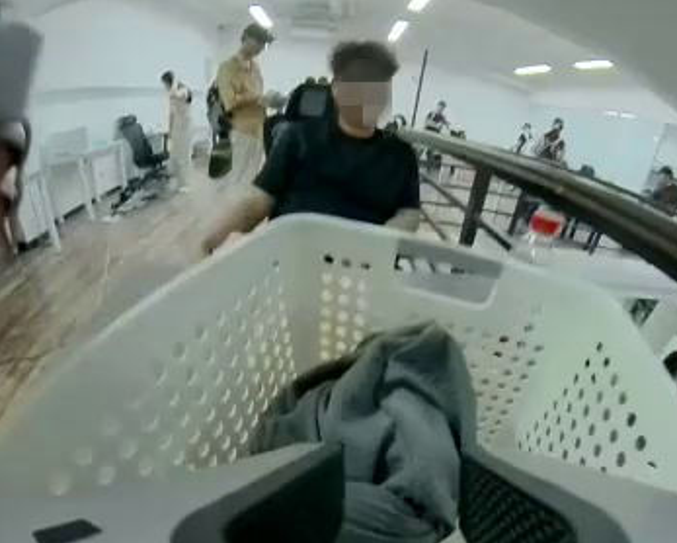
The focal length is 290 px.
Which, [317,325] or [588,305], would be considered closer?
[588,305]

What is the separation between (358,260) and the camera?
8.94 inches

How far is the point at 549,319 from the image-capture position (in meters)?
0.187

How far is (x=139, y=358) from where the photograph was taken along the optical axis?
14.2cm

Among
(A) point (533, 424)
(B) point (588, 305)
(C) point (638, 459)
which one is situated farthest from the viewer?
(A) point (533, 424)

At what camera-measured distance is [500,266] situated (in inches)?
7.54

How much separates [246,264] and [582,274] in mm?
3611

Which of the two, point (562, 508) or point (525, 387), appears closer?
point (562, 508)

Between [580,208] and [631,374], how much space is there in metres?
0.492

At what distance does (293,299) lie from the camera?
25.4cm

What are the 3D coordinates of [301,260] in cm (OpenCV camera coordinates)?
(-3.0, -0.9, 24.4)

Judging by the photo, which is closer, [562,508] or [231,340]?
[562,508]

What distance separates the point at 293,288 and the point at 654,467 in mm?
275

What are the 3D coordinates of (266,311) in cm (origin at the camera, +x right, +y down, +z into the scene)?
(-5.7, 3.1, 23.2)

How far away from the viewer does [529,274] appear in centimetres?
18.5

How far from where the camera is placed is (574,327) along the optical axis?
6.98 inches

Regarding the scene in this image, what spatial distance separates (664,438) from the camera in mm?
74

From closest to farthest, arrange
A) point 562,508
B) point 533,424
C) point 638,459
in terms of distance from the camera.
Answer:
point 562,508, point 638,459, point 533,424

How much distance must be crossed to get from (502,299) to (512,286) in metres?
0.013

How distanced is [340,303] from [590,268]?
368.3cm

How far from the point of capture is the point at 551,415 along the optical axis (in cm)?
18.6

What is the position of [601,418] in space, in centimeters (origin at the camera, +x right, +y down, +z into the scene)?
(16.9, 9.6, 12.6)

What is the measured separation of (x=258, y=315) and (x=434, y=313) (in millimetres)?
137
